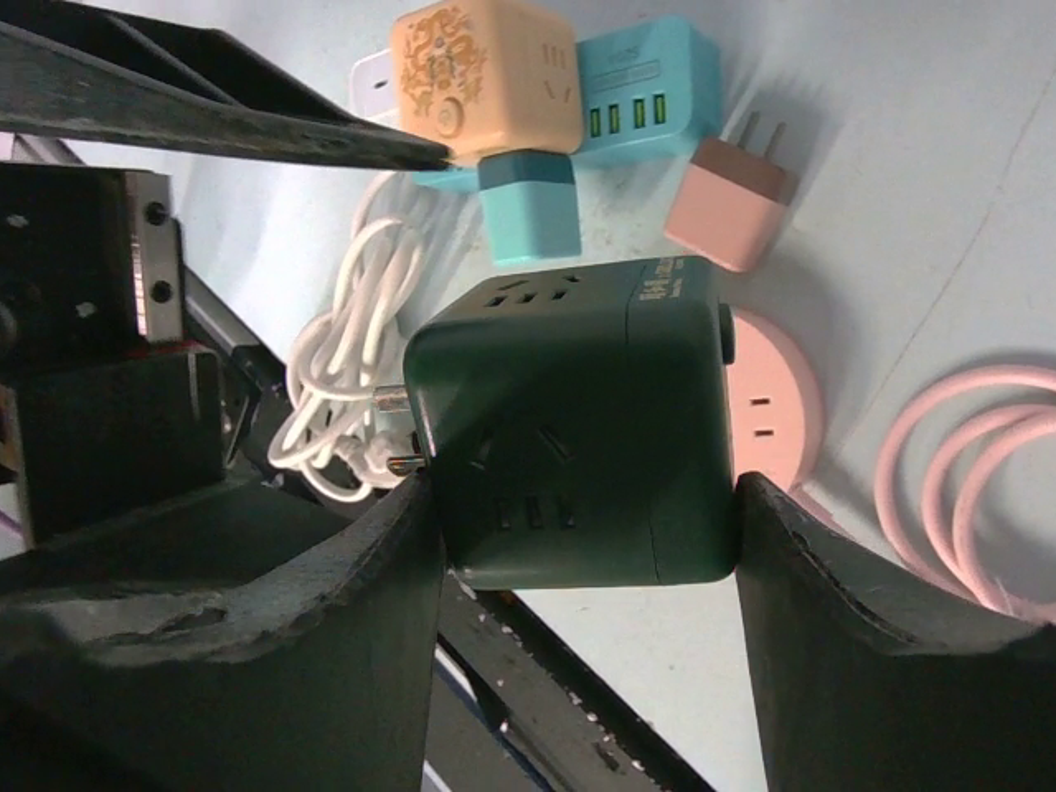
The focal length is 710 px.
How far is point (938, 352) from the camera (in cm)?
27.7
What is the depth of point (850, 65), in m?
0.282
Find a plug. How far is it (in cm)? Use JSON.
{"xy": [733, 198], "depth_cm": 28.7}
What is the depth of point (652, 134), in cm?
29.6
